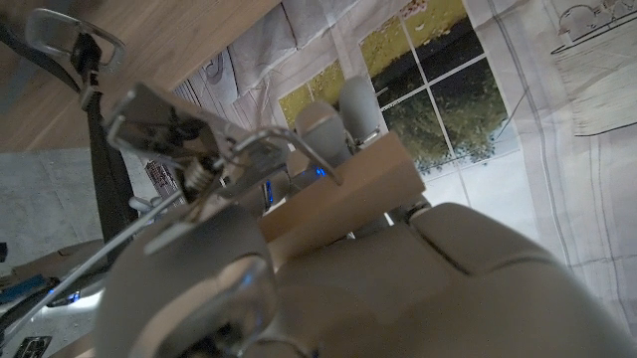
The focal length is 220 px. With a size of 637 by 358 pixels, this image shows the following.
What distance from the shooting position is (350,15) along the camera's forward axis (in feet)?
1.309

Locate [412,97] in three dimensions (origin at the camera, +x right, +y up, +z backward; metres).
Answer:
(0.155, 0.125, -0.348)

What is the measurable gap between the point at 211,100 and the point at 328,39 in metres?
0.338

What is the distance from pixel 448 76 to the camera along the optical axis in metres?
0.322

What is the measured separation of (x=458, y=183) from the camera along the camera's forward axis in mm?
350

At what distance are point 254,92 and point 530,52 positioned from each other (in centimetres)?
48.6

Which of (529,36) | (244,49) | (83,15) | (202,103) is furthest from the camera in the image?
(202,103)

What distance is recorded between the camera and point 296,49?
0.455 m

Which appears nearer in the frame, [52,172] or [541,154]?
[541,154]

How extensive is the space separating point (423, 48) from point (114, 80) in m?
0.596

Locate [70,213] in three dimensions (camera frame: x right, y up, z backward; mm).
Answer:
(-690, -75, -627)

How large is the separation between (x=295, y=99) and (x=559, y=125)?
0.413 m

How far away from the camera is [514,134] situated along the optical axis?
303mm

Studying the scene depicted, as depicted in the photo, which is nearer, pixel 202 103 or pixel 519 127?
pixel 519 127

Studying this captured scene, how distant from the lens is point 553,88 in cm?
27.6

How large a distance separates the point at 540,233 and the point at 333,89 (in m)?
0.408

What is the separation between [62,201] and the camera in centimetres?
62.1

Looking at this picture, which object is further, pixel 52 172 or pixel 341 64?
pixel 52 172

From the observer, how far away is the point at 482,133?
1.039ft

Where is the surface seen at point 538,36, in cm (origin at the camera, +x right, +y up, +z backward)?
(28.1, 17.0, -27.6)

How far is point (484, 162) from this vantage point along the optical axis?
1.067ft

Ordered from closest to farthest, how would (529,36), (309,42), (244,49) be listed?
(529,36), (309,42), (244,49)

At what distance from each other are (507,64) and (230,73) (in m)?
0.531
